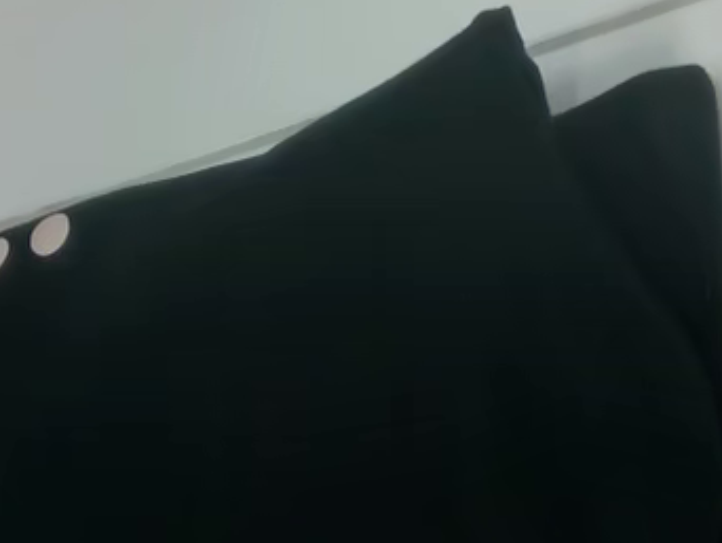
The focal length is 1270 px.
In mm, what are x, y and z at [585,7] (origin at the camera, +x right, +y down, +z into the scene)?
(59, -69, 343)

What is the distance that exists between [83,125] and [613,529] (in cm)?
25.4

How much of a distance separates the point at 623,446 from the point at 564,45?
12.6cm

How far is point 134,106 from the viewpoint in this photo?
0.425 meters

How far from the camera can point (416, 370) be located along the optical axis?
0.944ft

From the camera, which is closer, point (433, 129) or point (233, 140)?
point (433, 129)

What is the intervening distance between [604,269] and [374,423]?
2.39 inches

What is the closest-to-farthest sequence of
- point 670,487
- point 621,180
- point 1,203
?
1. point 670,487
2. point 621,180
3. point 1,203

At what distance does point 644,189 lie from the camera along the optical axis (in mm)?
290

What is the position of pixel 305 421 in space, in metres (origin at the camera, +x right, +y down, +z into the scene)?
(-0.013, 0.035, 0.297)

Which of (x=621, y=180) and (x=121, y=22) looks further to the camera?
(x=121, y=22)

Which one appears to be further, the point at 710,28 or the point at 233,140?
the point at 233,140

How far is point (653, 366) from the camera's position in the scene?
10.28 inches

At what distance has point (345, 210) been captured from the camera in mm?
324

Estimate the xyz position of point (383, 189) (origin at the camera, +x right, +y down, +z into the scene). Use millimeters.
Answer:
(6, -21, 322)

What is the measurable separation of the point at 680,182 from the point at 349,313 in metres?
0.081

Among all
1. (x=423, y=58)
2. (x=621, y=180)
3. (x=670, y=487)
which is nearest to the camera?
(x=670, y=487)

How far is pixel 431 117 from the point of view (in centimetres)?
32.9

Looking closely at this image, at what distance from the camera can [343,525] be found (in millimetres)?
277

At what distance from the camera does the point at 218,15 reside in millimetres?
429

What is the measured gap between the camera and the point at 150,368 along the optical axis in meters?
0.324

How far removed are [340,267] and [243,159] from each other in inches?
2.08

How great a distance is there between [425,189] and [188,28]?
5.99 inches
